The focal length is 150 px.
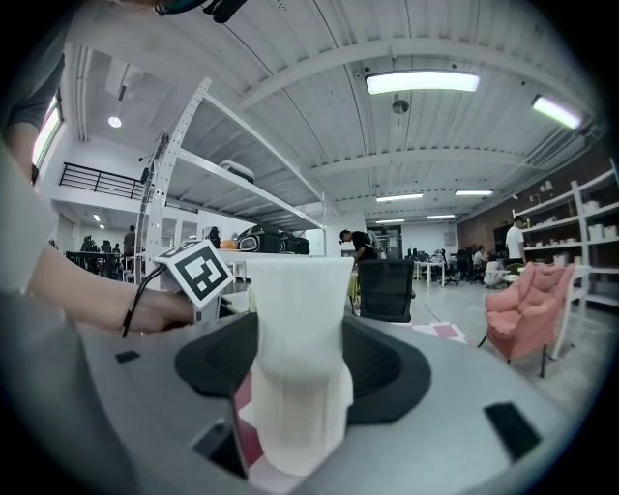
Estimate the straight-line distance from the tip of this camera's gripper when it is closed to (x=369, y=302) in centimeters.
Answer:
141.2

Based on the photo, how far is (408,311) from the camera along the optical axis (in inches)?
41.90

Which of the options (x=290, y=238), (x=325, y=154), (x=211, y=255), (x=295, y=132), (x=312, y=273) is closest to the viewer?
(x=312, y=273)

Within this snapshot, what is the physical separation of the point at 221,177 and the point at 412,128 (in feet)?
8.89

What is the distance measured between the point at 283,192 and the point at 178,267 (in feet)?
6.13

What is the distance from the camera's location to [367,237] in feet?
7.68

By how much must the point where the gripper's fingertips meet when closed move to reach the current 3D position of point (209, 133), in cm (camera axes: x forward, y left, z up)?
(66.8, 64.1, 84.9)

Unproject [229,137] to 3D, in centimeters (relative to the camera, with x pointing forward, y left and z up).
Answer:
(84.9, 51.7, 78.7)

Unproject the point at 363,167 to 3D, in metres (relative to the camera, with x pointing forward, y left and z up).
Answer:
(2.537, -1.214, 1.548)

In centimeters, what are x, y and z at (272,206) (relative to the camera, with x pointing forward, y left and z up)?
(118.6, 24.3, 33.6)

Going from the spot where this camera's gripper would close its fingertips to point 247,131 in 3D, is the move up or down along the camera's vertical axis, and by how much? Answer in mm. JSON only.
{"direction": "up", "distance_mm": 835}

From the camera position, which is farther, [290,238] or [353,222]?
[353,222]

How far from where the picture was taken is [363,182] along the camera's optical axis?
340.6 cm

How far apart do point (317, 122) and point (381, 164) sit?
145.8 centimetres

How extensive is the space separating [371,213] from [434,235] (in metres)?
2.53

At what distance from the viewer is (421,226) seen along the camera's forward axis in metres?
4.51

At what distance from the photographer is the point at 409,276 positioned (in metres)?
1.06

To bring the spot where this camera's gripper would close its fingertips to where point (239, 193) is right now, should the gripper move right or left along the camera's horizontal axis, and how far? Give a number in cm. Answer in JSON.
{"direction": "left", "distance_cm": 41.5}

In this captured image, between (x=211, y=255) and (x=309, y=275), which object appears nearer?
(x=309, y=275)

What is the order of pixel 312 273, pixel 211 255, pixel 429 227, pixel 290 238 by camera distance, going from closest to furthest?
pixel 312 273 → pixel 211 255 → pixel 290 238 → pixel 429 227

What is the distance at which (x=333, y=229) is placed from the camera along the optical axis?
17.659ft

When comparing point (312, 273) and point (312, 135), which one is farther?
point (312, 135)

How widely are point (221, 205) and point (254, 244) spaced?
1.470ft

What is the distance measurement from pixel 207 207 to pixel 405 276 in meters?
1.80

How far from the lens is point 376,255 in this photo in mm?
2196

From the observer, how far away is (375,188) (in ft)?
11.99

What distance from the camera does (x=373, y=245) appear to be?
224.4cm
